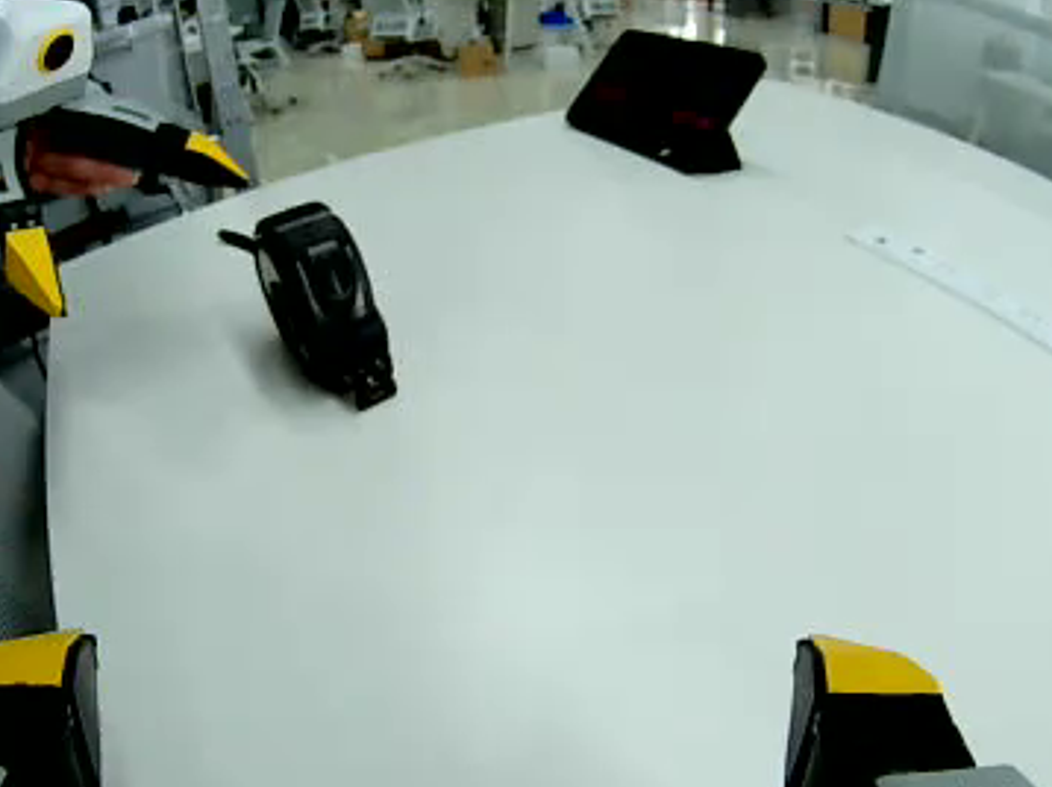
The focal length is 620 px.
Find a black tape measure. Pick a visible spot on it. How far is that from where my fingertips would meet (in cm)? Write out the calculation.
Where the fingertips would meet: pixel (465, 619), depth ≈ 12.5 cm
Black tape measure: pixel (310, 265), depth ≈ 30.6 cm
Forward = object depth − fingertip depth = 30.6 − 12.5 = 18.1 cm
Right of the fingertips ≈ -7.2 cm
Down from the fingertips ≈ -9.6 cm
Total distance = √(forward² + right² + down²) = √(18.1² + (-7.2)² + (-9.6)²) = 21.7 cm
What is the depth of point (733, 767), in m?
0.148
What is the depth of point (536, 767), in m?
0.161
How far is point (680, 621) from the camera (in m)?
0.198
